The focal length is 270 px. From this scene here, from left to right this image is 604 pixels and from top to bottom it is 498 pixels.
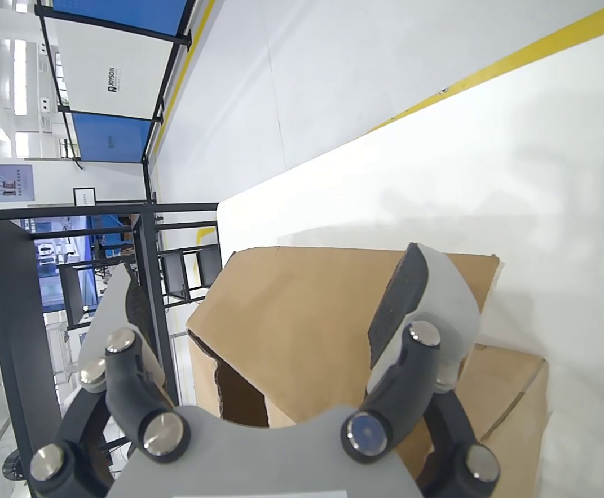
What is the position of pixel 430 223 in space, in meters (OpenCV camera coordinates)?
(0.105, -0.020, 0.234)

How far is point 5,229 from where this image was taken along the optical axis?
57.3cm

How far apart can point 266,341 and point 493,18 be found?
937 millimetres

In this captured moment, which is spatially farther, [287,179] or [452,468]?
[287,179]

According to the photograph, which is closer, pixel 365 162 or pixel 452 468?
pixel 452 468

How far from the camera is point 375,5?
884 mm

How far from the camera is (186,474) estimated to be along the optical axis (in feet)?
0.170

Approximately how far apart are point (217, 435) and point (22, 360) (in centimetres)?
85.9

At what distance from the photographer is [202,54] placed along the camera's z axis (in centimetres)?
206.3

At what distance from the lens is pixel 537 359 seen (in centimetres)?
18.0

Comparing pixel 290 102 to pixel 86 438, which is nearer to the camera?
pixel 86 438

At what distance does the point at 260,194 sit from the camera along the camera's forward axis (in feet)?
1.545

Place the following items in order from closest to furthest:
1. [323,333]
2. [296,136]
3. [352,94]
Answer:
[323,333]
[352,94]
[296,136]

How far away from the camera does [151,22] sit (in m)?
1.928

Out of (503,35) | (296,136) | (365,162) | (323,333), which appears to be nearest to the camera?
(323,333)

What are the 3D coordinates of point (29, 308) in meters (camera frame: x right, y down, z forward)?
(-0.745, 0.169, 0.669)

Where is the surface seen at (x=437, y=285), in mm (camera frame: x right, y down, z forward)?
(40, 11, 85)

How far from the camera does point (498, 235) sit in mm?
196

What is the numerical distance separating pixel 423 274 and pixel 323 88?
1.240 metres

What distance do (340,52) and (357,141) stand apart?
100.3 centimetres

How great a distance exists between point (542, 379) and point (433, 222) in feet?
0.405

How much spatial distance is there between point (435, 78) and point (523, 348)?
848mm

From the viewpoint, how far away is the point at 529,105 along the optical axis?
167mm
